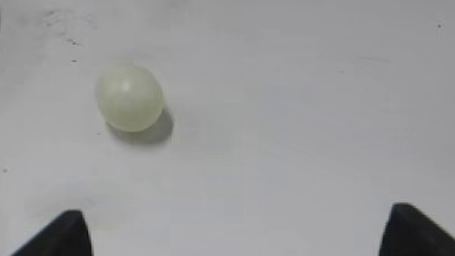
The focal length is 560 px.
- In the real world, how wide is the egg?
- 4.5 centimetres.
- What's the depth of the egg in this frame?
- 38.0 centimetres.
